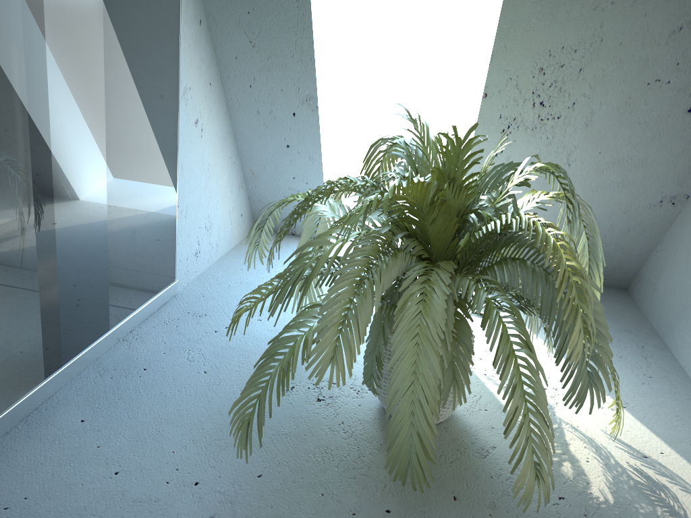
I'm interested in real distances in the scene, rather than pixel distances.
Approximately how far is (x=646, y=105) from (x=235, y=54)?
159 centimetres

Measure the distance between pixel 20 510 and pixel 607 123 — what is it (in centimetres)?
225

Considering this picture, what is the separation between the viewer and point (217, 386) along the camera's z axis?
184cm

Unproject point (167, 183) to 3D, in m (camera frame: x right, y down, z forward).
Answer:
(-0.65, -0.28, 2.20)

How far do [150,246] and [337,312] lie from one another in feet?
3.55

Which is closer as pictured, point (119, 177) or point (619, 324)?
point (119, 177)

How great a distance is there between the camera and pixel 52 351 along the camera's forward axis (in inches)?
65.9

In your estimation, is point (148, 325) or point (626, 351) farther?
point (626, 351)

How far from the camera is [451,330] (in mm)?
1505

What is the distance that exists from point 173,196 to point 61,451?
1058 millimetres

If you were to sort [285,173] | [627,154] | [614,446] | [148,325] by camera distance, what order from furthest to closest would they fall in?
[285,173] → [627,154] → [148,325] → [614,446]

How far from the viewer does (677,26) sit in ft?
6.34

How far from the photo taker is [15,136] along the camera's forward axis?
1.39 meters

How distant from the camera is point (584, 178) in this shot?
2.55 m

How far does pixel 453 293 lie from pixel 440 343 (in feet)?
0.61

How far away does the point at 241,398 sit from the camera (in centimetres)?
135

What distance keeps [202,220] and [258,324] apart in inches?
23.7

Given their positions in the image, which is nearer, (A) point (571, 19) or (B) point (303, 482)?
(B) point (303, 482)

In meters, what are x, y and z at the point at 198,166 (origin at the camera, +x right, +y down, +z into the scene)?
(-0.60, -0.38, 2.46)

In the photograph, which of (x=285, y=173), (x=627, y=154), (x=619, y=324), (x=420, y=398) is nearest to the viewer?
(x=420, y=398)

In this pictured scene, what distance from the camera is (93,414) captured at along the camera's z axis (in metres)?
1.64

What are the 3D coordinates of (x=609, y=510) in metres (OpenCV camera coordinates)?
(0.66, 0.63, 1.51)

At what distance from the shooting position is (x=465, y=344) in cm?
148
